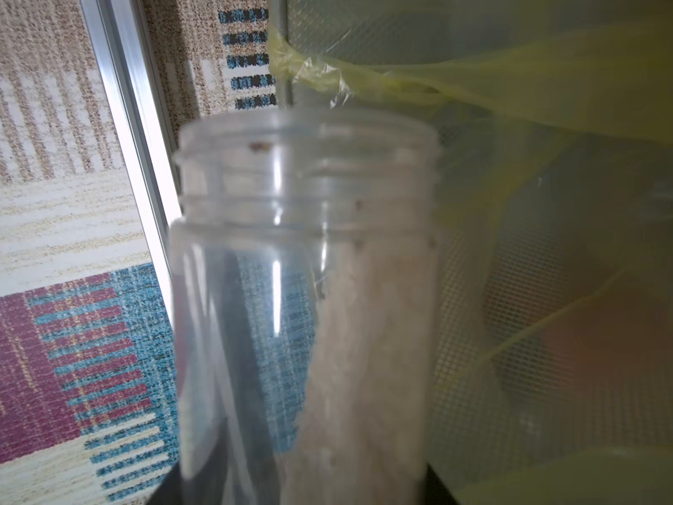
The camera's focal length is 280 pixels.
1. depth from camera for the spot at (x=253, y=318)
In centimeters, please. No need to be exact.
Approx. 8 cm.
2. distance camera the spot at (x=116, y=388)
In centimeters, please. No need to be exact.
Approx. 24 cm.
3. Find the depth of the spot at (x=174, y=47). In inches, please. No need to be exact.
Approx. 8 in.
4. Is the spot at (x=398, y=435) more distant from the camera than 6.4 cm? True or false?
True.
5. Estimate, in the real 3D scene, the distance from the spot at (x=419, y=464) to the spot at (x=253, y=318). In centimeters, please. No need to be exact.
Approx. 5 cm.
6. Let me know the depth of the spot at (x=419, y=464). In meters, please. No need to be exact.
Approx. 0.07 m.
